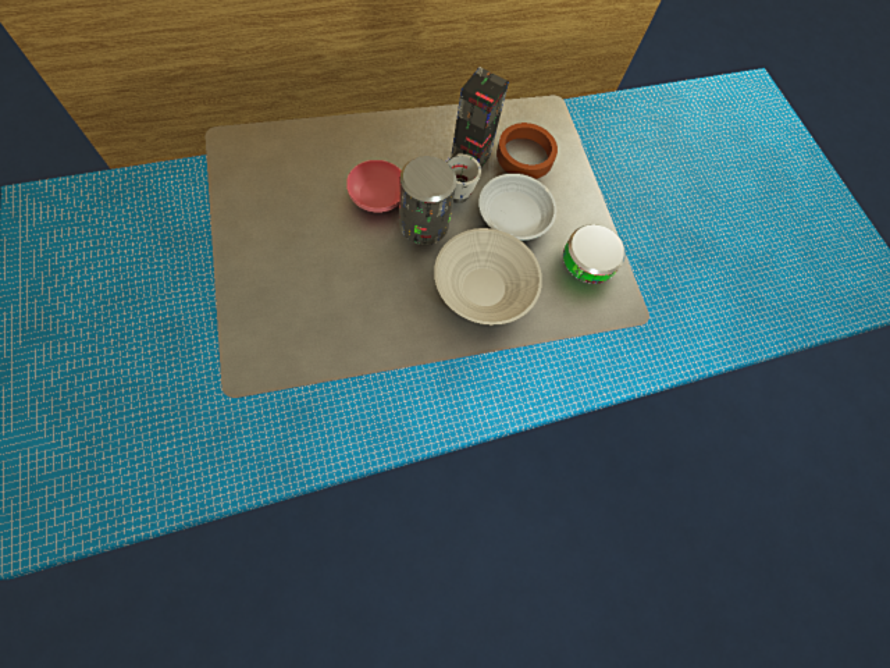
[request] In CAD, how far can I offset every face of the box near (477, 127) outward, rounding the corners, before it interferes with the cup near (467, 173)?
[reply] approx. 16 mm
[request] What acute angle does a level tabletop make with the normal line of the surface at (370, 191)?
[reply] approx. 90°
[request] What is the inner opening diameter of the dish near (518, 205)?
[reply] approx. 111 mm
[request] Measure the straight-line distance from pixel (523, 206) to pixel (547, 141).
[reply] approx. 129 mm
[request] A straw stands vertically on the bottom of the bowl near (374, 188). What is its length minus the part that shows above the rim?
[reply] approx. 23 mm
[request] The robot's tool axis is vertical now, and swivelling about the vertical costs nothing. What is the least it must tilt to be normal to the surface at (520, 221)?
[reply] approx. 0°
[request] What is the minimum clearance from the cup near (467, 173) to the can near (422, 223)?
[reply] approx. 15 mm
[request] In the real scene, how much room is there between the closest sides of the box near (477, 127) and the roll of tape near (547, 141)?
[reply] approx. 11 mm
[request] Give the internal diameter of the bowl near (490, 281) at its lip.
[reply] approx. 141 mm
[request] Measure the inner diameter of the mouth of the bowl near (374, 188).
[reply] approx. 86 mm
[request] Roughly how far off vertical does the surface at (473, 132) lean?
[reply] approx. 0°
